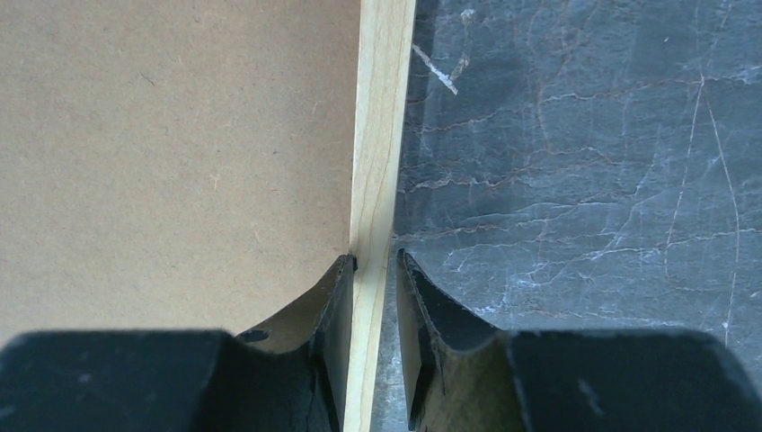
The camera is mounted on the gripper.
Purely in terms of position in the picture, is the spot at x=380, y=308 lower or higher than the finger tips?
In the picture, the spot at x=380, y=308 appears lower than the finger tips.

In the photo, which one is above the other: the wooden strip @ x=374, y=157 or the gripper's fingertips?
The wooden strip @ x=374, y=157 appears above the gripper's fingertips in the photo.

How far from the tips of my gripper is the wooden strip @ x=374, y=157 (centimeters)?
4.1 cm from the fingertips.

